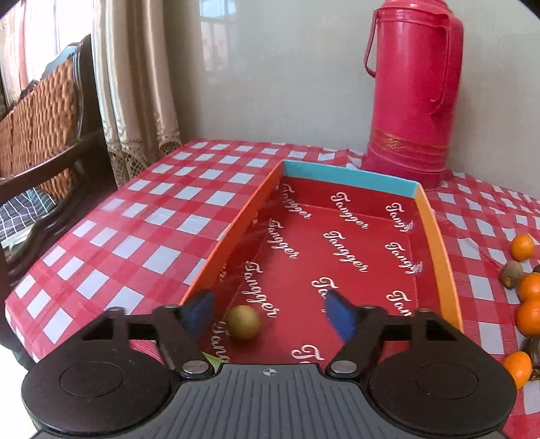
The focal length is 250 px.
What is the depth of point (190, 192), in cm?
35.2
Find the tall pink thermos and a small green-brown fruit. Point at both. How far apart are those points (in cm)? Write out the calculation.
Tall pink thermos: pixel (410, 91), depth ≈ 27.3 cm
Small green-brown fruit: pixel (243, 321), depth ≈ 16.4 cm
Offset across the image ≈ 33.7 cm
Depth offset = 27.3 − 16.4 = 10.9 cm
Distance = √(offset across the image² + depth offset²) = √(33.7² + 10.9²) = 35.4 cm
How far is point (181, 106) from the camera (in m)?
0.570
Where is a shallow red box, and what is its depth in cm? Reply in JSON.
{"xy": [350, 182], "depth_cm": 27.7}
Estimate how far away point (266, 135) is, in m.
0.548
